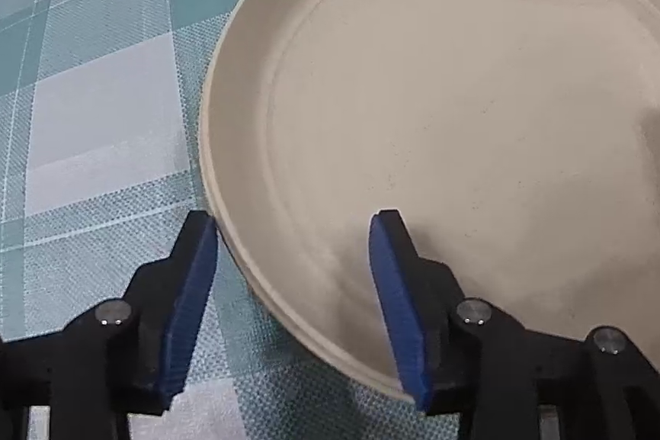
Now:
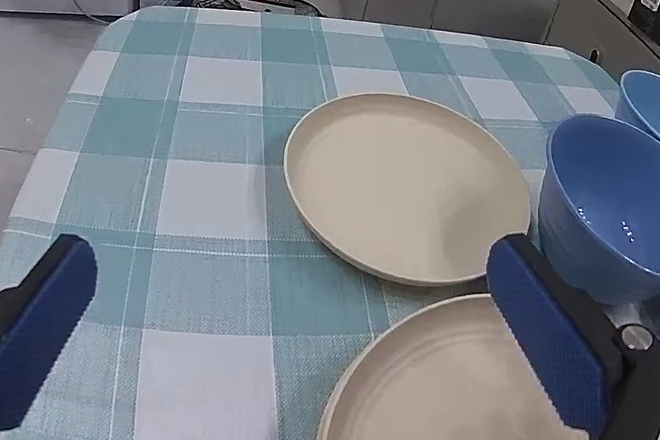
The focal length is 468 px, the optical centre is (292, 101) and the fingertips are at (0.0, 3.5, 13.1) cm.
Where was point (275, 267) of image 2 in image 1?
out of view
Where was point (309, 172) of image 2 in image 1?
out of view
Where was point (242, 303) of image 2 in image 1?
[138, 13]
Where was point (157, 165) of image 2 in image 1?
out of view
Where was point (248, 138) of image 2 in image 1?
out of view
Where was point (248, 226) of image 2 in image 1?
out of view
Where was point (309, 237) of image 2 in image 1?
out of view
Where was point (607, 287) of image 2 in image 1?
out of view
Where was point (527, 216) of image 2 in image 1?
out of view
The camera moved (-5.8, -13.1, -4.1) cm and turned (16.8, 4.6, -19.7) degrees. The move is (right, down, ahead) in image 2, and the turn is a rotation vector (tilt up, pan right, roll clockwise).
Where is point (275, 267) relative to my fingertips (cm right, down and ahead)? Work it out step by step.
In image 1: out of view, so can't triangulate
Estimated depth: about 29.4 cm
Right of the camera: about -1.1 cm
Down from the camera: about 10.9 cm
From the fingertips = (right, down, depth) - fingertips = (-1.1, 10.9, 29.4) - (0.0, 3.5, 13.1) = (-1.1, 7.4, 16.3) cm
Between the fingers? no
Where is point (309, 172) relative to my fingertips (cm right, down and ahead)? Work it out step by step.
In image 1: out of view, so can't triangulate
Estimated depth: about 35.6 cm
Right of the camera = (x - centre x) * depth / focal length = (309 - 292) * 35.6 / 468 = 1.3 cm
Down from the camera = (y - centre y) * depth / focal length = (172 - 101) * 35.6 / 468 = 5.4 cm
From the fingertips = (right, down, depth) - fingertips = (1.3, 5.4, 35.6) - (0.0, 3.5, 13.1) = (1.3, 1.9, 22.5) cm
Between the fingers? no
